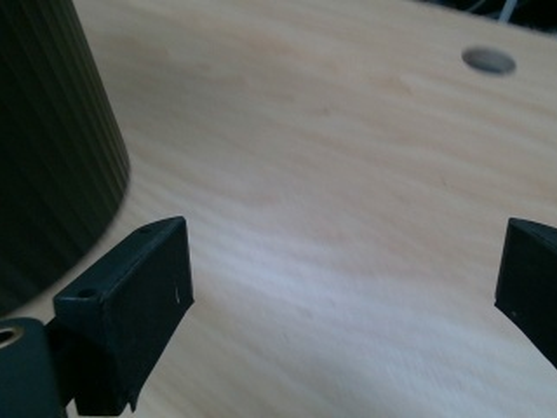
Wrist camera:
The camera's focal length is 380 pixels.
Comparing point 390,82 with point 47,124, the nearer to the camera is point 47,124.
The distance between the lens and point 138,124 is 11 in.
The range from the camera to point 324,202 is 9 in.
